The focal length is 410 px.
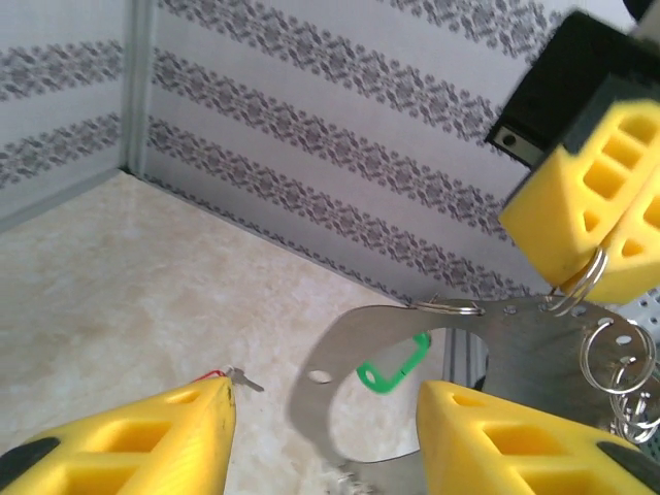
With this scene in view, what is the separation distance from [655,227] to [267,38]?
0.69 m

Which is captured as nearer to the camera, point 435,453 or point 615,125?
point 435,453

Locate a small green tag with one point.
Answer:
[393, 367]

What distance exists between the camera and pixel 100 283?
587 millimetres

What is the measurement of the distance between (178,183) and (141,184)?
0.09m

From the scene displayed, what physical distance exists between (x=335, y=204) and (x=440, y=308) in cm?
66.8

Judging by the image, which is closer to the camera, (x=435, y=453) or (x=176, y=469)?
(x=176, y=469)

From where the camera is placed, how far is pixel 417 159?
703mm

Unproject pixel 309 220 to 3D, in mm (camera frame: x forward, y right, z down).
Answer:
(829, -27, -62)

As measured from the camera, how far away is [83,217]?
26.81 inches

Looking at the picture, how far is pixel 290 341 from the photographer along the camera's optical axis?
61.7 cm

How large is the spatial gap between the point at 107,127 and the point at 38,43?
21.1 cm

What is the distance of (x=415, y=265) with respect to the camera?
31.79 inches

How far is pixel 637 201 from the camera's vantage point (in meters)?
0.12

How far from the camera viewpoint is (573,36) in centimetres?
14.7

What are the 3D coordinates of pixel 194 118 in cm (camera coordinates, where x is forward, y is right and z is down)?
(79.3, -25.3, -26.1)

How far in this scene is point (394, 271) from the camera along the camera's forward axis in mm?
829

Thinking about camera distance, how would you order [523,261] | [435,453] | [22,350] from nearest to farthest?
[435,453] < [22,350] < [523,261]
